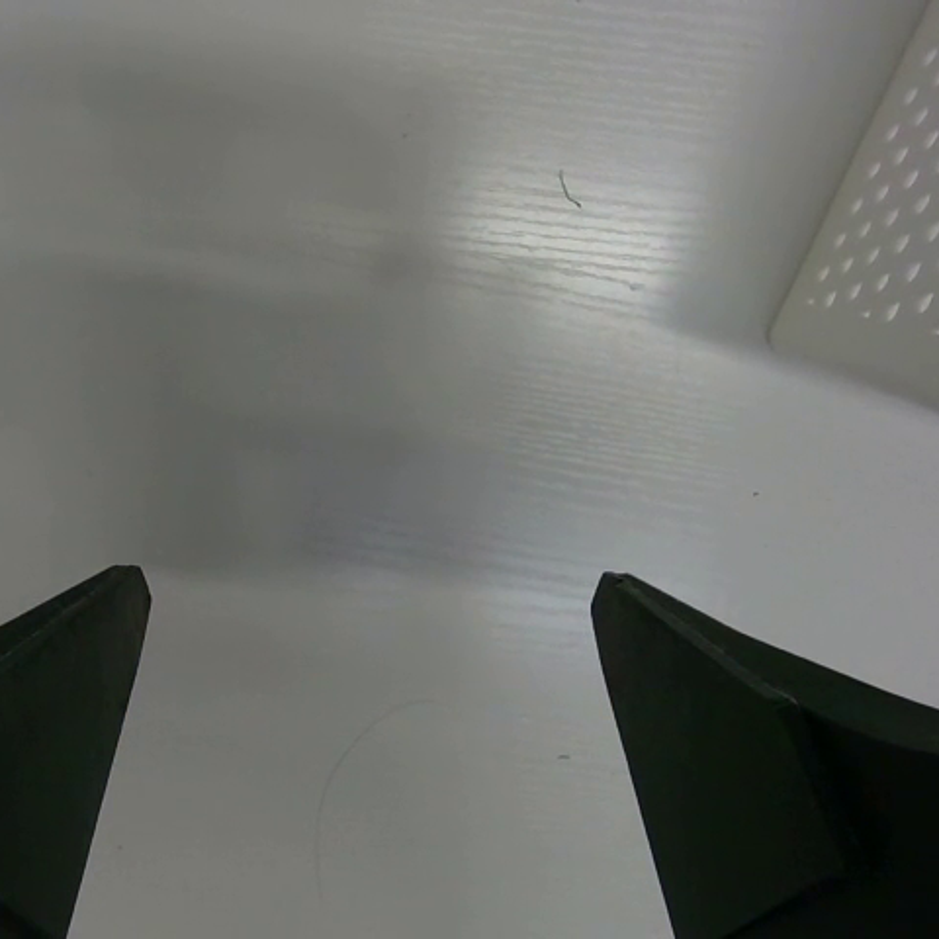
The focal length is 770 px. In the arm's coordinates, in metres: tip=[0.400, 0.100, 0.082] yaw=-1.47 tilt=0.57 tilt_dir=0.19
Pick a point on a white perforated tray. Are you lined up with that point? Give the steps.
White perforated tray: at (887, 304)
Going straight down, the gripper lands at: (383, 460)
Offset right in the picture ≈ 0.118 m
Offset up in the picture ≈ 0.051 m
Picture right, in the arm's axes = (cos(yaw), sin(yaw)) = (cos(-1.47), sin(-1.47)) = (0.101, -0.995)
Picture up, in the arm's axes = (-sin(yaw), cos(yaw)) = (0.995, 0.101)
Move = offset right · picture right + offset up · picture up = 0.118 · (0.101, -0.995) + 0.051 · (0.995, 0.101) = (0.063, -0.112) m
Goal = tip + move = (0.400, 0.100) + (0.063, -0.112) = (0.463, -0.012) m
Distance to move = √(0.063² + (-0.112)²) = 0.129 m
Lined up (within 0.02 m)? 0.129 ≥ 0.02, so no
